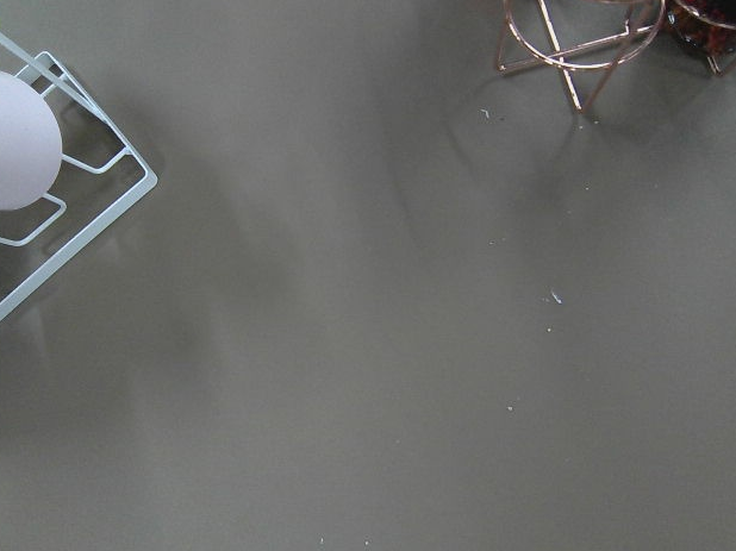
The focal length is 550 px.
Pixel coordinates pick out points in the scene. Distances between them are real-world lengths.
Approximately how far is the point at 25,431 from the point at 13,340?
61 mm

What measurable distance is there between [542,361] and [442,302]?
2.71 inches

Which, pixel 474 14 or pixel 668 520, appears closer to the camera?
pixel 668 520

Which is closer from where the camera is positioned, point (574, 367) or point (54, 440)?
point (574, 367)

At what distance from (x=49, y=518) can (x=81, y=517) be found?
22 millimetres

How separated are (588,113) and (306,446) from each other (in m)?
0.276

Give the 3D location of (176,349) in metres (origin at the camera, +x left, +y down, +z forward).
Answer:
(0.124, 0.048, 0.358)

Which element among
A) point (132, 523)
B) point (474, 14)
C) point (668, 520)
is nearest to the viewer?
point (668, 520)

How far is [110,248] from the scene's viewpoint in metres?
0.375

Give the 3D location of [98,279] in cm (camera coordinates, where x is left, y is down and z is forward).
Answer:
(18.2, 0.2, 37.2)

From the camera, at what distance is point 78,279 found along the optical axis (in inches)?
14.70

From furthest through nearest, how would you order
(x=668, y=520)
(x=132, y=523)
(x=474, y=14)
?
(x=474, y=14), (x=132, y=523), (x=668, y=520)

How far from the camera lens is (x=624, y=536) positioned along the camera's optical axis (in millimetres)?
313

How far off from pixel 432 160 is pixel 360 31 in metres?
0.107

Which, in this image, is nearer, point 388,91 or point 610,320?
point 610,320

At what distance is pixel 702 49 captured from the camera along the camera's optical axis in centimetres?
35.3

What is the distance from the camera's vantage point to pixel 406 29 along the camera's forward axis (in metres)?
0.380

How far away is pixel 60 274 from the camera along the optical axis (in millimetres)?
375

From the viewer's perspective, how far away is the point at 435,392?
1.105ft

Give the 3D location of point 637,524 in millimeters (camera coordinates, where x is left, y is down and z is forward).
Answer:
(-153, 141, 313)

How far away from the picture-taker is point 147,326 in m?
0.363

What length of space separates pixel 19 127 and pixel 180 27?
17.0 cm

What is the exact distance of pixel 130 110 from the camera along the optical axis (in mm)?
391
